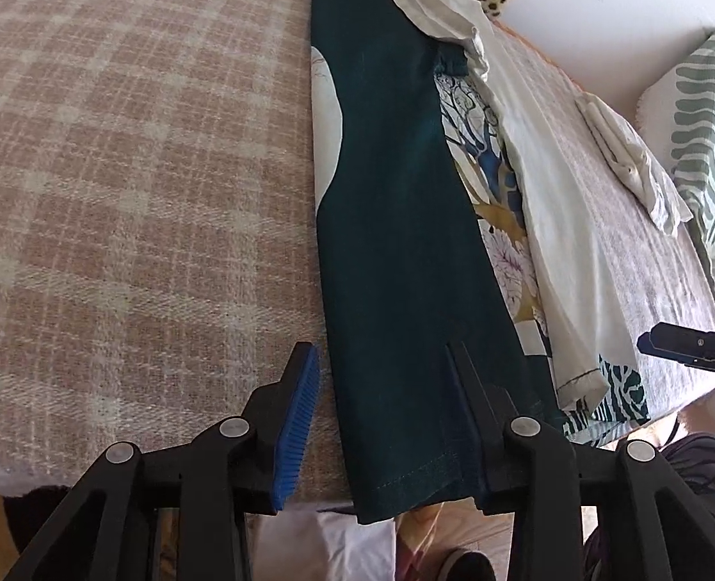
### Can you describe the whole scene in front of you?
A long printed piece of clothing is laid out on a checked covering, with part of it hanging over the near edge. A pale folded cloth and a patterned cushion-like item lie towards the right, and my two gripper jaws reach in from the bottom.

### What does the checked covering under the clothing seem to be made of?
Woven fabric

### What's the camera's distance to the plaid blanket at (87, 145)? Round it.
Close to 14 centimetres.

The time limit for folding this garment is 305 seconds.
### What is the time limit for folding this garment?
305 seconds

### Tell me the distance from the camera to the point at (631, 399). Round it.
That's 23 centimetres.

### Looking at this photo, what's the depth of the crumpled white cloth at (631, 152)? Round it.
That's 42 centimetres.

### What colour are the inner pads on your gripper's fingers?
Blue

